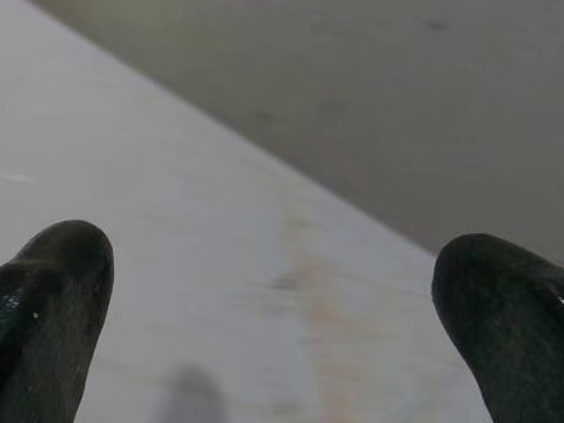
- I'm checking: pixel (168, 227) further than 400 mm from the camera?
- no
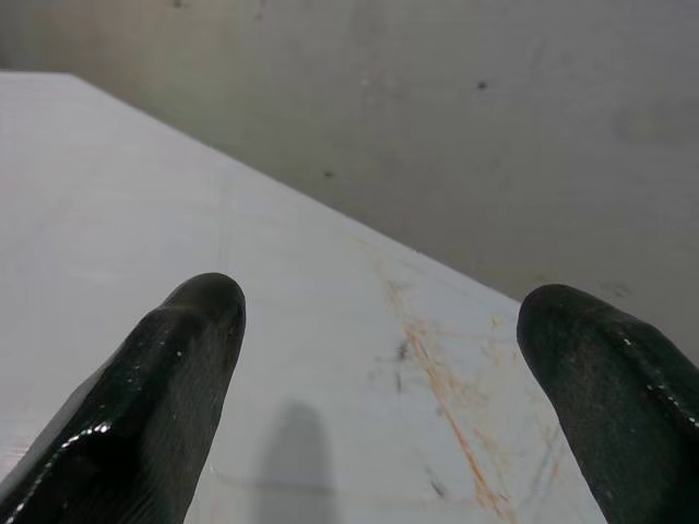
- I'm checking: pixel (237, 139) further than 2000 mm from the camera?
- no
